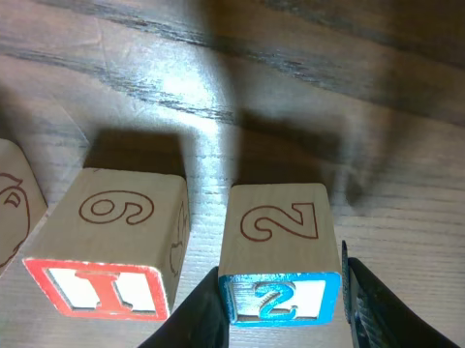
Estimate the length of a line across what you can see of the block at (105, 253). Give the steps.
True size: about 4.1 cm
Edge pixels: (100, 317), (112, 170)
Size in pixels = sqrt((112 - 100)^2 + (317 - 170)^2) = 147 px
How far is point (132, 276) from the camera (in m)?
0.073
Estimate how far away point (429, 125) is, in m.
0.081
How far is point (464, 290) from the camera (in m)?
0.143
